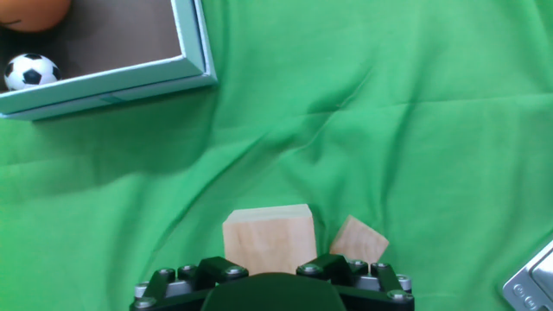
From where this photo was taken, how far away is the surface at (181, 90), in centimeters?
Roughly 30.6 centimeters from the viewpoint.

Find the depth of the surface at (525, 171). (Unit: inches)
I'd say 12.0 inches.

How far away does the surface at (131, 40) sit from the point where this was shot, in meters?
Maybe 0.304 meters.

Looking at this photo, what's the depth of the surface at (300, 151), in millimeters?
Maybe 305 millimeters.

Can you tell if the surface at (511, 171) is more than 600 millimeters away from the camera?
nope

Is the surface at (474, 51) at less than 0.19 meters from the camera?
nope

